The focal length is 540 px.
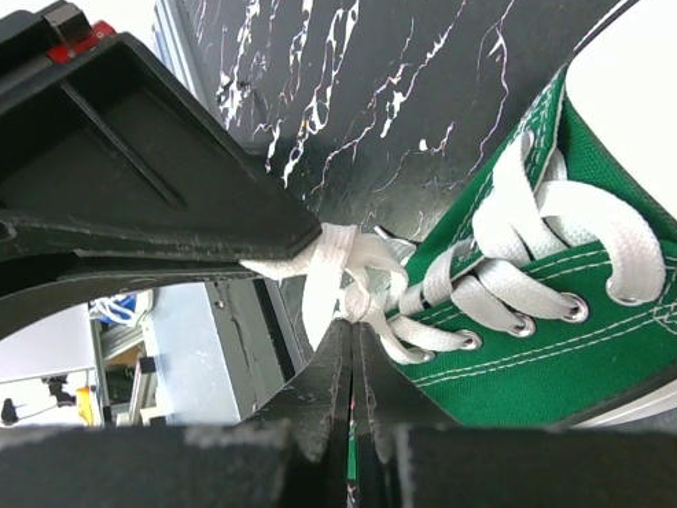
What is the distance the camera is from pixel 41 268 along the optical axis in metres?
0.166

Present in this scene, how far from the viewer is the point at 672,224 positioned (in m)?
0.113

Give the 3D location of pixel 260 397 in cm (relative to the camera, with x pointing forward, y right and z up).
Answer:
(46.6, -6.7, -12.4)

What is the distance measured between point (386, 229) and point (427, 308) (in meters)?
0.127

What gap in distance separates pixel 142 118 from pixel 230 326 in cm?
38.2

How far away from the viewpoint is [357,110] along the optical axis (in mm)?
301

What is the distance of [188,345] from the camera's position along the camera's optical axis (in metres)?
0.682

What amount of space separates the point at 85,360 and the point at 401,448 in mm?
2627

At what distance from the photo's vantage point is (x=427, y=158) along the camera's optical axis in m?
0.249

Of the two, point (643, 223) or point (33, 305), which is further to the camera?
point (33, 305)

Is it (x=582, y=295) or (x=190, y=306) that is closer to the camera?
(x=582, y=295)

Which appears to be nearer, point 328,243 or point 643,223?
point 643,223

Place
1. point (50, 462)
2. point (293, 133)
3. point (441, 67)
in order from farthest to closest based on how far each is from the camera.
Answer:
1. point (293, 133)
2. point (441, 67)
3. point (50, 462)

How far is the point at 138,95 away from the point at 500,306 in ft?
0.396

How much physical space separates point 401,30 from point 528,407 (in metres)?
0.185

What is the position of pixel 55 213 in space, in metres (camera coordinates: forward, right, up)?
(0.138, -0.072, 0.010)

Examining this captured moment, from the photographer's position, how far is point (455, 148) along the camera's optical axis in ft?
0.763

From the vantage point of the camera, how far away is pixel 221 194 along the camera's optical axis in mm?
145

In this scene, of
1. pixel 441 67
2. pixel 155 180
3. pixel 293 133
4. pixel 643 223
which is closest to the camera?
pixel 643 223

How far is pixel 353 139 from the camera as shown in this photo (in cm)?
30.6

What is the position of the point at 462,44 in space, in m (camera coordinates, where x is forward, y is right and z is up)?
(0.225, 0.052, 0.088)

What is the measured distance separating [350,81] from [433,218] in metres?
0.105

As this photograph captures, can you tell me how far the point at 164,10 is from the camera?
66.5 cm
